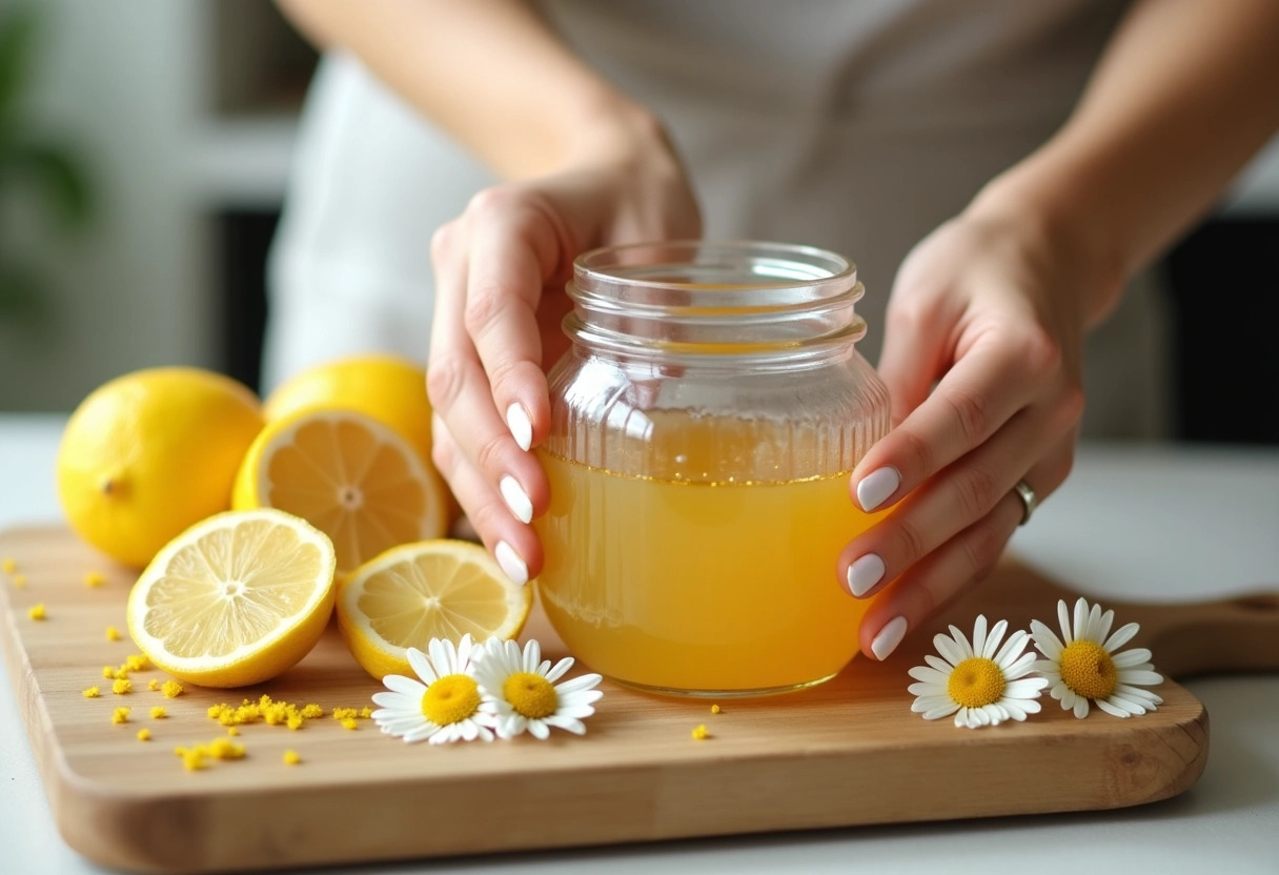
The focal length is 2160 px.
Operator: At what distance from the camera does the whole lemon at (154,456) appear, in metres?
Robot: Maybe 0.664 m.
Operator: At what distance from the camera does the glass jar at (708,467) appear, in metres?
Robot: Maybe 0.561 m.
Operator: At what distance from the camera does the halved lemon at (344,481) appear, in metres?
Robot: Maybe 0.665 m.
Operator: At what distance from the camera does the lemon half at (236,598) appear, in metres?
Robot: Maybe 0.591 m.
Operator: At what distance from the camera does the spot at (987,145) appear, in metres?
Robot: Maybe 0.864 m.
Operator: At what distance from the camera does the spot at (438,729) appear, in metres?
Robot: Maybe 0.555 m.
